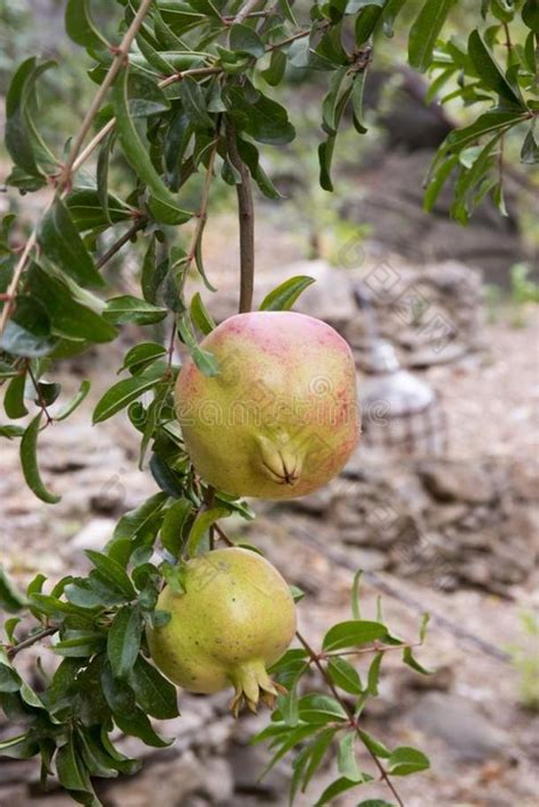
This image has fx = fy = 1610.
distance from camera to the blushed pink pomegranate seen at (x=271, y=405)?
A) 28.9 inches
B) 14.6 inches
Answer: A
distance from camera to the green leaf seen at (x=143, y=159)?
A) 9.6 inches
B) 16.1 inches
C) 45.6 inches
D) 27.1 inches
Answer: D
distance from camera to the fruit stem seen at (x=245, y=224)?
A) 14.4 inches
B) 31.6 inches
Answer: B
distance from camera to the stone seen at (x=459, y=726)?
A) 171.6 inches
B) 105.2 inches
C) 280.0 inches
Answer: B
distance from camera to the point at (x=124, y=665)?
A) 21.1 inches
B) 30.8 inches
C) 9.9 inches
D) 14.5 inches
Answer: B
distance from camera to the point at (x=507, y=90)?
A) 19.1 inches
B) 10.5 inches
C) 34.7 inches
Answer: C
